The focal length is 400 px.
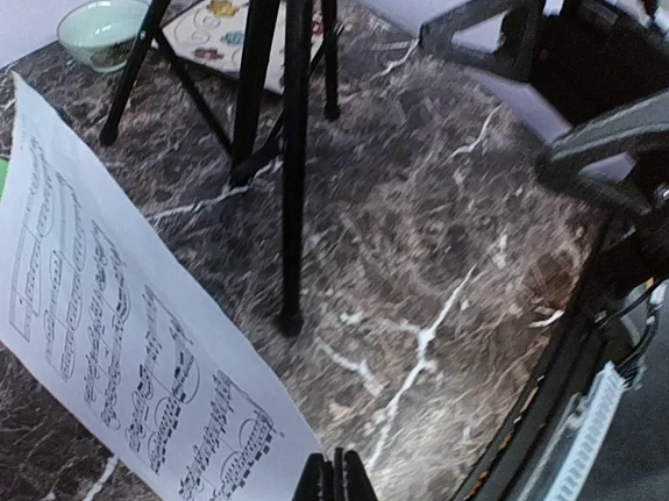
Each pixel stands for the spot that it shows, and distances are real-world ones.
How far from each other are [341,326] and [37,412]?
259mm

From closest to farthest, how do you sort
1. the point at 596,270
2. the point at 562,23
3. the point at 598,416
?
the point at 562,23 < the point at 598,416 < the point at 596,270

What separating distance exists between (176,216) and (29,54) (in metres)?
0.391

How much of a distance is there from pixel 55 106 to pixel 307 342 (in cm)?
38.2

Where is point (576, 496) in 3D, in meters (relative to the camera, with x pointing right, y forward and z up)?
(0.244, 0.296, -0.245)

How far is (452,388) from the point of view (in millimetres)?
326

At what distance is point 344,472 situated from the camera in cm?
7.8

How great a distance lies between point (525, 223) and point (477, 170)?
0.089 m

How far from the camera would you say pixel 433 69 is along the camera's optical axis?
0.565 metres

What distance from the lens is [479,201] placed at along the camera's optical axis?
44.6 cm

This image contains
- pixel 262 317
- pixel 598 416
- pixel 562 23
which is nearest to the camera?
pixel 562 23

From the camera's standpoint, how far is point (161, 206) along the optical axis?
0.337 metres

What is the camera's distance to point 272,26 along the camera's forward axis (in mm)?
222

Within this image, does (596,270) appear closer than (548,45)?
No

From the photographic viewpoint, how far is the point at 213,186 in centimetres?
36.1

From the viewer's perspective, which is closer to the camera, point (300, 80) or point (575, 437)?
point (300, 80)

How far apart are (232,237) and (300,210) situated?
0.403ft

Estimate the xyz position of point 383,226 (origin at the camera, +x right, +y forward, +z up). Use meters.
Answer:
(0.048, 0.389, 0.024)

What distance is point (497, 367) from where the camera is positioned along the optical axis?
34.7 centimetres

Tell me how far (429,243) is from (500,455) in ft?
0.713

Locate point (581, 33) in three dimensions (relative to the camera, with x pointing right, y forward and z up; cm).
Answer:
(12.3, 15.2, 10.8)

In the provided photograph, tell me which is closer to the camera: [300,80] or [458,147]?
[300,80]

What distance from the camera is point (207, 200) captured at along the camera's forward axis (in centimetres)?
35.3
